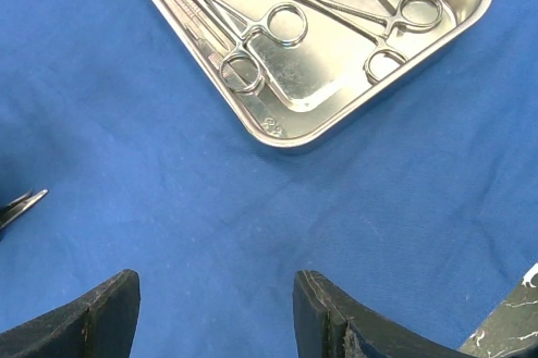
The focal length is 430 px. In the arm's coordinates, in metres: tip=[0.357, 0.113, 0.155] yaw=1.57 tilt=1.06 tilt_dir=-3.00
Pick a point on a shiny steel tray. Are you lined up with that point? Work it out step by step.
Shiny steel tray: pixel (316, 84)
Going straight down, the gripper lands at: (270, 287)
Offset right in the image ≈ 0.034 m
Offset up in the image ≈ 0.135 m
Image right, in the arm's axes = (cos(yaw), sin(yaw)) = (cos(1.57), sin(1.57)) = (0.001, 1.000)
Image up, in the arm's axes = (-sin(yaw), cos(yaw)) = (-1.000, 0.001)
Move = offset right × image right + offset up × image up = 0.034 × (0.001, 1.000) + 0.135 × (-1.000, 0.001) = (-0.135, 0.034) m
Target = tip + move = (0.357, 0.113) + (-0.135, 0.034) = (0.222, 0.147) m
Distance to move = √((-0.135)² + 0.034²) = 0.139 m
Lined up (within 0.02 m)? 0.139 ≥ 0.02, so no
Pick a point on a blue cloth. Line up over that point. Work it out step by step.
Blue cloth: pixel (427, 206)
Going straight down, the gripper lands at: (270, 287)
Offset right in the image ≈ 0.098 m
Offset up in the image ≈ 0.048 m
Image right, in the arm's axes = (cos(yaw), sin(yaw)) = (cos(1.57), sin(1.57)) = (0.001, 1.000)
Image up, in the arm's axes = (-sin(yaw), cos(yaw)) = (-1.000, 0.001)
Move = offset right × image right + offset up × image up = 0.098 × (0.001, 1.000) + 0.048 × (-1.000, 0.001) = (-0.048, 0.098) m
Target = tip + move = (0.357, 0.113) + (-0.048, 0.098) = (0.309, 0.211) m
Distance to move = √((-0.048)² + 0.098²) = 0.109 m
Lined up to begin with (within 0.02 m)? 0.109 ≥ 0.02, so no
